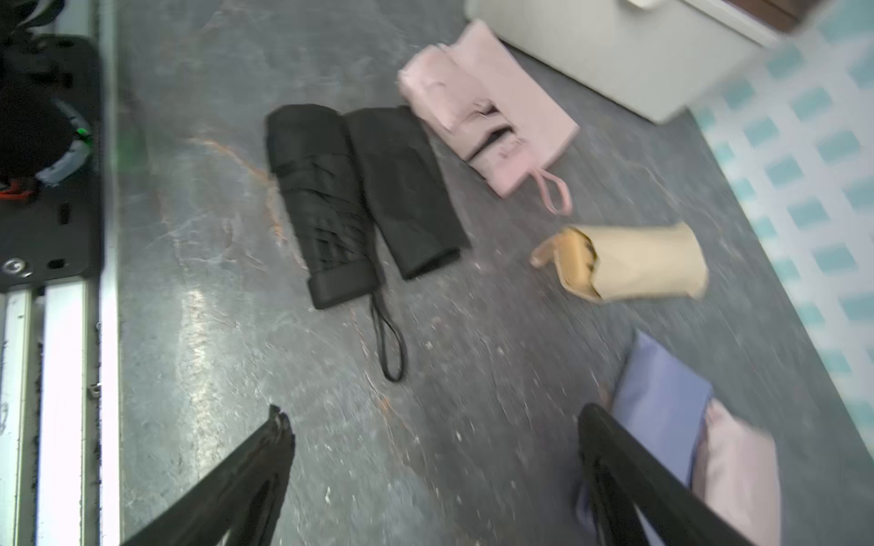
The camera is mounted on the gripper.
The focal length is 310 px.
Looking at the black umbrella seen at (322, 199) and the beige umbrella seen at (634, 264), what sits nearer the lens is the black umbrella.
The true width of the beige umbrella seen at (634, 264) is 71 millimeters.
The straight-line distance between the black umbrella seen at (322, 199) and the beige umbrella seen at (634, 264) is 296 millimeters.
